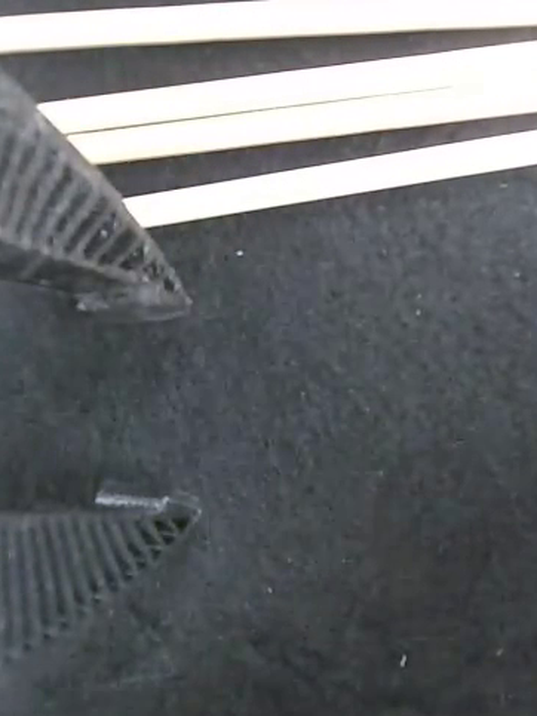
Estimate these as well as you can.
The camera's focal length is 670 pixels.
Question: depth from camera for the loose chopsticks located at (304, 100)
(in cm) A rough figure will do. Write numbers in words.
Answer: Thirteen centimetres

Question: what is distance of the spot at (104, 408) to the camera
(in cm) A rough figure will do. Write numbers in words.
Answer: Fourteen centimetres

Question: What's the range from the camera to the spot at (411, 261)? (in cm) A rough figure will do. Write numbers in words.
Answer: Thirteen centimetres

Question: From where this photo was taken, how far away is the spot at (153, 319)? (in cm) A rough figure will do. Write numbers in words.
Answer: Thirteen centimetres

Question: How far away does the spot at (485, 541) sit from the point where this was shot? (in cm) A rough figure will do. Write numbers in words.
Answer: Fourteen centimetres

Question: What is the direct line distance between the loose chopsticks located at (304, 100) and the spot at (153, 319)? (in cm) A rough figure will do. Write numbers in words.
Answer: Five centimetres

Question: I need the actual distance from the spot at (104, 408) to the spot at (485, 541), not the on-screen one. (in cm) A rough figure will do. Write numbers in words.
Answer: Eight centimetres

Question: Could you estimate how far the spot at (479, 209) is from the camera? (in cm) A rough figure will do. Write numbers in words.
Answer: Thirteen centimetres

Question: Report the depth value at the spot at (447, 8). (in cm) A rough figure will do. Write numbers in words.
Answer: Thirteen centimetres

